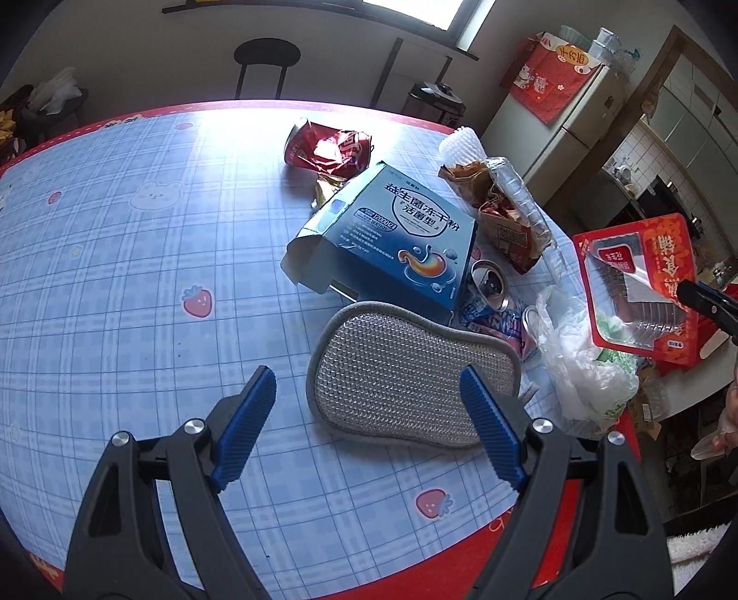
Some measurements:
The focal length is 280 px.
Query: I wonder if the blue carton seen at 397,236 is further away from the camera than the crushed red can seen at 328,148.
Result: no
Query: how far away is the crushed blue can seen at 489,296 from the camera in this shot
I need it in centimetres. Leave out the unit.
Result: 25.4
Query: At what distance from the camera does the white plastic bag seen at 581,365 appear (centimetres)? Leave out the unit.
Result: 22.4
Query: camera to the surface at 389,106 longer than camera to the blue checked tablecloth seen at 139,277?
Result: yes
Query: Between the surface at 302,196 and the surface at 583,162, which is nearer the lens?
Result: surface at 302,196
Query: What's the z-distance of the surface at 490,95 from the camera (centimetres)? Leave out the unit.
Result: 139.1
